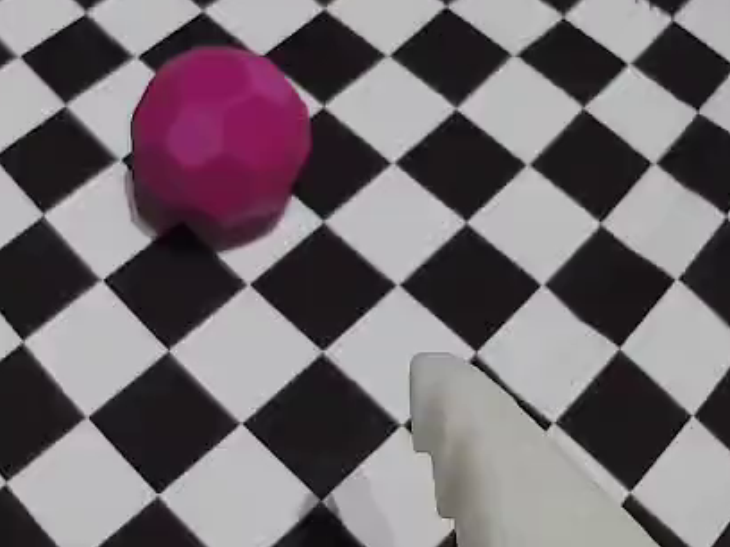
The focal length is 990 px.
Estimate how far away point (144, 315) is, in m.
0.182
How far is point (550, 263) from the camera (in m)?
0.189
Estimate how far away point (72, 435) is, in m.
0.169
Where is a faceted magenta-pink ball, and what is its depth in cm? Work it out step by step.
Pixel: (222, 127)
Edges: (182, 217), (257, 55)
Size in the image = √((257 - 182)² + (217 - 55)²) = 179 px
Physical size ≈ 3.2 cm
Depth = focal length × physical size / size in the image = 990 × 3.2 / 179 = 17.7 cm
